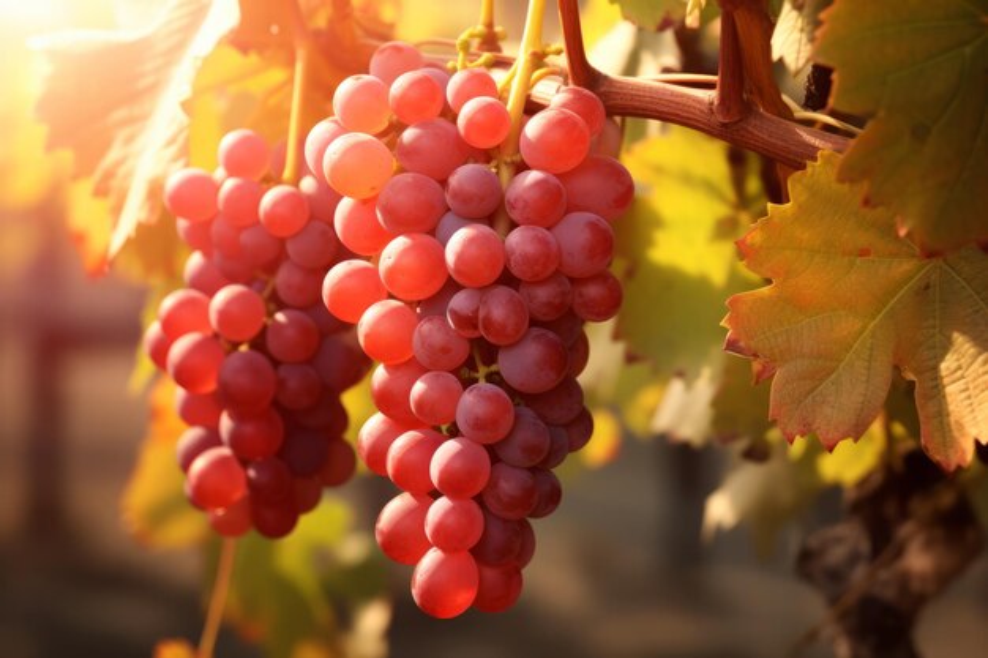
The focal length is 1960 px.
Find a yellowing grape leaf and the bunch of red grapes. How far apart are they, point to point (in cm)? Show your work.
Yellowing grape leaf: pixel (864, 319), depth ≈ 63.5 cm
Bunch of red grapes: pixel (466, 308), depth ≈ 61.7 cm
Gap in the image plane ≈ 12.9 cm
Depth gap = 63.5 − 61.7 = 1.8 cm
Distance = √(gap in the image plane² + depth gap²) = √(12.9² + 1.8²) = 13.0 cm
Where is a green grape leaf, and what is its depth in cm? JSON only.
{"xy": [673, 286], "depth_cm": 84.1}
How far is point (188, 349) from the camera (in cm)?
73.4
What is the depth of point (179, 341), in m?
0.74
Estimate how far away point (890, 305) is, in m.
0.64
